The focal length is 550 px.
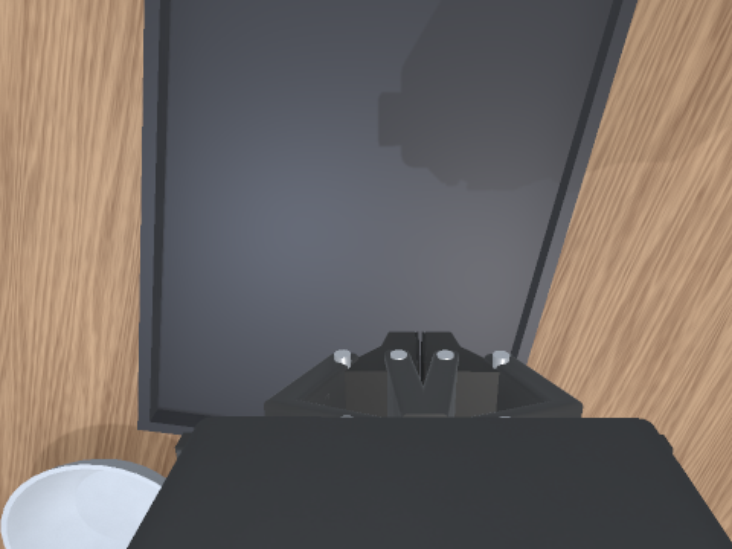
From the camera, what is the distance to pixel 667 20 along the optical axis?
239 mm

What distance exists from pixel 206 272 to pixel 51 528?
0.190 metres

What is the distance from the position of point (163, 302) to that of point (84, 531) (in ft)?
0.546

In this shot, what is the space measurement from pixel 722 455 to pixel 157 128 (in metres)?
0.366

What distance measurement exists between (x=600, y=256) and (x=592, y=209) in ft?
0.087

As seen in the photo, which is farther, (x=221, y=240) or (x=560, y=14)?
(x=221, y=240)

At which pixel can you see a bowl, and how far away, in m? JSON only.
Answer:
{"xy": [80, 507], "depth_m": 0.347}

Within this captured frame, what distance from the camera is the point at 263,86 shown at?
25.4 cm

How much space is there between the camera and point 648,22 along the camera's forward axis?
240 millimetres

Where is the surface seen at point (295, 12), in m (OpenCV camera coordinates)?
(-0.030, -0.113, 0.242)

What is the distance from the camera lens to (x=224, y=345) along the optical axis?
0.304 metres

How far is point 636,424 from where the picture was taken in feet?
0.357

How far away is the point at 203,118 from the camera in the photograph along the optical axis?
0.260 meters

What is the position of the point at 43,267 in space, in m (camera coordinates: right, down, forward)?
(-0.163, -0.003, 0.294)

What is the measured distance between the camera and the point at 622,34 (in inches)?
9.00

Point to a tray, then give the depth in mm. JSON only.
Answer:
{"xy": [353, 182], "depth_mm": 269}

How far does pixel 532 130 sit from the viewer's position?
0.840ft
